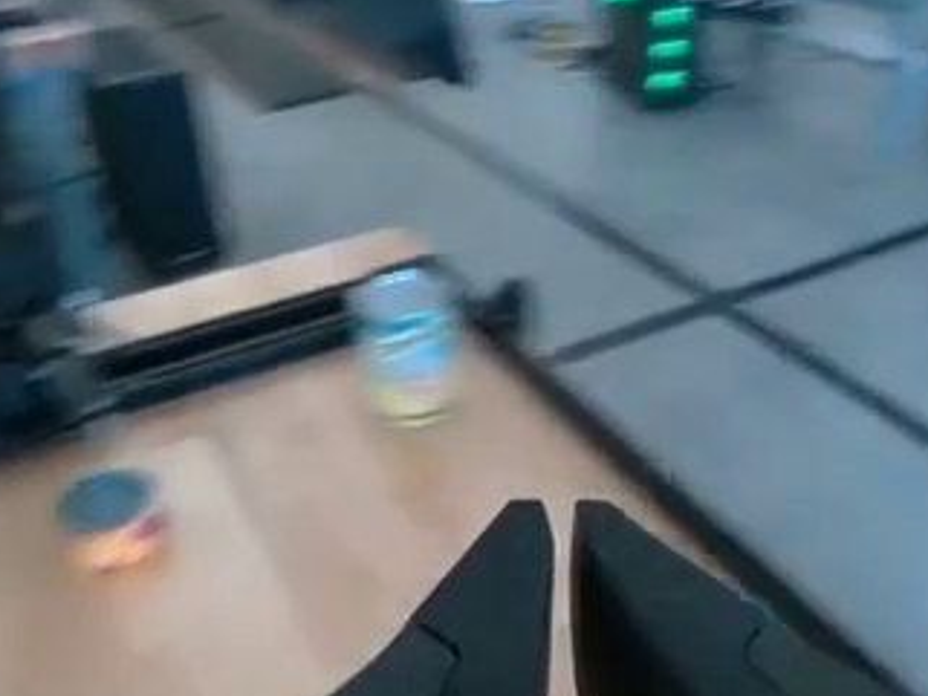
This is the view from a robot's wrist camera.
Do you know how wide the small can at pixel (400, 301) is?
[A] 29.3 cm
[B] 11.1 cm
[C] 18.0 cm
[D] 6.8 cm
D
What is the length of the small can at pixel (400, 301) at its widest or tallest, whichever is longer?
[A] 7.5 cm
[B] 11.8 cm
B
